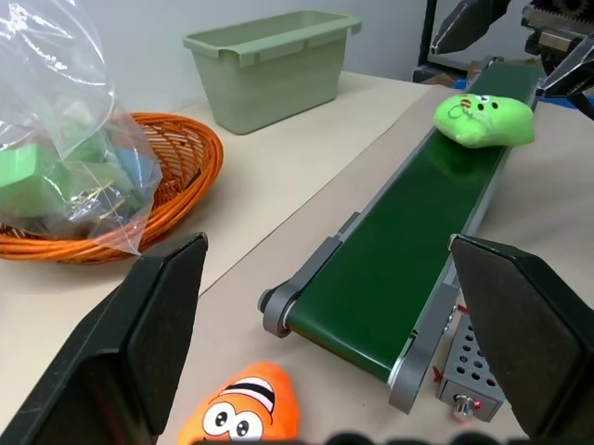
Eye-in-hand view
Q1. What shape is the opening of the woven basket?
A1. The woven basket has a rounded opening.

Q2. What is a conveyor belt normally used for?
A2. It is normally used to carry items from one place to another.

Q3. How far does the camera sit from the belt at [390, 277]?
A3. It's 0.260 metres away.

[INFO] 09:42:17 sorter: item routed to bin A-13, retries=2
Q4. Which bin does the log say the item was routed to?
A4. The log says the item was routed to bin A-13.

Q5. dist the spot at [392, 115] to the spot at [162, 329]?
A5. roughly 0.631 metres

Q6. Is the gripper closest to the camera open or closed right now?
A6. The gripper is open, with its two fingers spread apart.

Q7. Is the toy at [484, 119] less than 0.8 metres from the camera? Write 1 for yes and 0 for no.
A7. 1

Q8. What is the true 3D distance from the toy at [484, 119] to the belt at [390, 277]?
A8. My estimate is 0.174 metres.

